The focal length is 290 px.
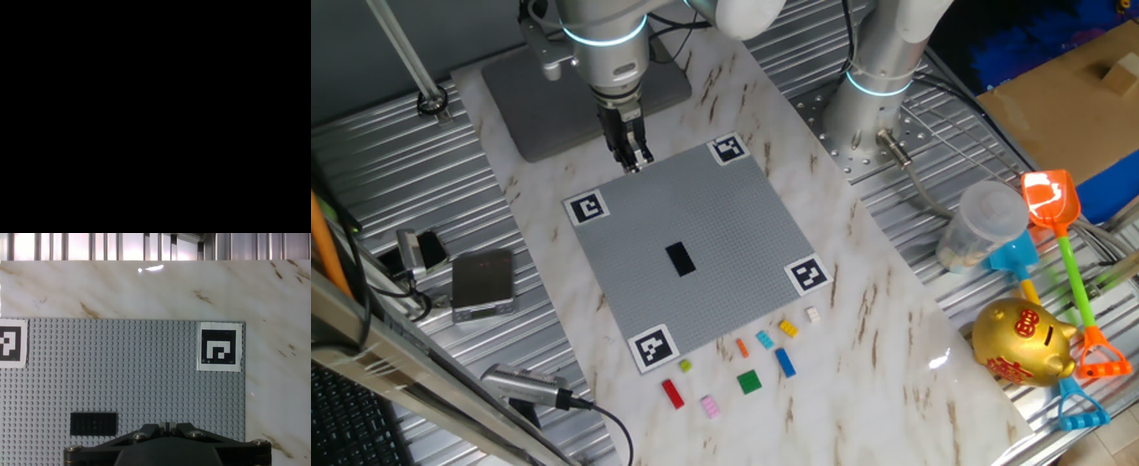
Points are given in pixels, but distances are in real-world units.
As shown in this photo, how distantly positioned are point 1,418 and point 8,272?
0.697ft

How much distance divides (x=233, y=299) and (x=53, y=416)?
311 mm

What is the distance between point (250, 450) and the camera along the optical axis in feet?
0.409

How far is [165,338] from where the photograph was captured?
42.4 centimetres

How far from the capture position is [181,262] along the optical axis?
42.8cm

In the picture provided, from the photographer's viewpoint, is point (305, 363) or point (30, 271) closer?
point (305, 363)

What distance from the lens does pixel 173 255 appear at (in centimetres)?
43.4

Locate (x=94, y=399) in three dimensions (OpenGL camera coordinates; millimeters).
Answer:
(-88, -71, -429)

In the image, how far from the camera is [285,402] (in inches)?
16.27

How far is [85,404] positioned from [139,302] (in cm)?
16.6

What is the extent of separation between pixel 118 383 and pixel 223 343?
0.164 meters

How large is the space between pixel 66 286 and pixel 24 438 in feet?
0.749

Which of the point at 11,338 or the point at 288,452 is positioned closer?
the point at 288,452

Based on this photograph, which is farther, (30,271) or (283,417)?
(30,271)

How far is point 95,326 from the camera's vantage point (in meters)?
0.430

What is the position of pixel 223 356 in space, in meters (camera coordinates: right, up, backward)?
(0.099, -0.010, -0.419)

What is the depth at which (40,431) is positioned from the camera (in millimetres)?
433

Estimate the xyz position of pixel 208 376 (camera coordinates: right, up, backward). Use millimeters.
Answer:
(78, -39, -421)

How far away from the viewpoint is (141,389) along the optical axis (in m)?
0.427

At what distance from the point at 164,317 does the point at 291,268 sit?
0.199 meters

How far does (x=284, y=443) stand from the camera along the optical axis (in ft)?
1.350
